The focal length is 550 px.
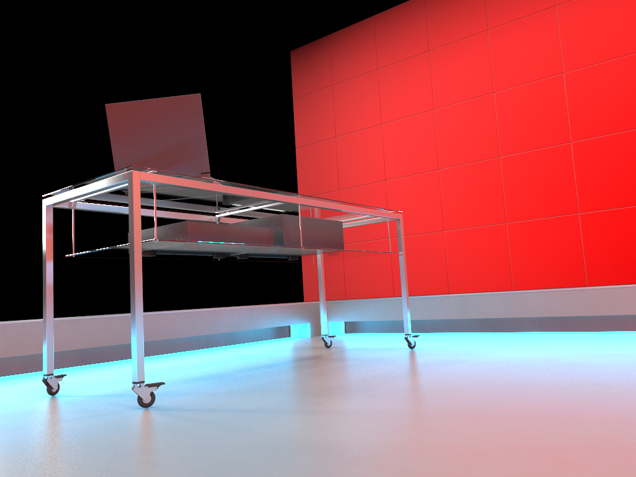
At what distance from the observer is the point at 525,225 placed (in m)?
3.99

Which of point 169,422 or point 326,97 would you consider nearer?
point 169,422

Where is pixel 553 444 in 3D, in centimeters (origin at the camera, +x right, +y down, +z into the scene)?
(41, 36, 96)

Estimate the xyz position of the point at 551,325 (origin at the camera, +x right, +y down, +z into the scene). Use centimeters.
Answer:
(139, 52, 327)

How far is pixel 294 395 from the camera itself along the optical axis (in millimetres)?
1598

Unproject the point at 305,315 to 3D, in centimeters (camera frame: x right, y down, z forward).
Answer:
(-9, 56, 401)

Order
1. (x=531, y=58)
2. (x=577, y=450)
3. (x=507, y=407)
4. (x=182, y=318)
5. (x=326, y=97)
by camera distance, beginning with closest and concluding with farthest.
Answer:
(x=577, y=450)
(x=507, y=407)
(x=182, y=318)
(x=531, y=58)
(x=326, y=97)

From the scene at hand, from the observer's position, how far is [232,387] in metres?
1.82

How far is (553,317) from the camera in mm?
3268

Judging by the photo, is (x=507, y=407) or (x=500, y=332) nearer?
(x=507, y=407)

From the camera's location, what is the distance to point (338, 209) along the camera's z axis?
2.37 metres

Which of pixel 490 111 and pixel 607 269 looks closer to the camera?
pixel 607 269

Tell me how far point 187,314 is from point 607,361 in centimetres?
217

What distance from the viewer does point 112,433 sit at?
1.24 m

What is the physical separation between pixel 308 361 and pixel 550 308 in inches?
59.0

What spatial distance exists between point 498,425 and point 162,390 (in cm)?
116

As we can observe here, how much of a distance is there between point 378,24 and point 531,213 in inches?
85.8

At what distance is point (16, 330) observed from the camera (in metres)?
2.45

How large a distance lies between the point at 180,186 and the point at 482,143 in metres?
3.07

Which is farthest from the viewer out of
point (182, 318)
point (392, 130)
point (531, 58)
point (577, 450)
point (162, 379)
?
point (392, 130)

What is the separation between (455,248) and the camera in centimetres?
432

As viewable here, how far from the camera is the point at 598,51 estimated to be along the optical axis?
3739 mm

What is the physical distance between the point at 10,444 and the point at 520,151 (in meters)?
3.72
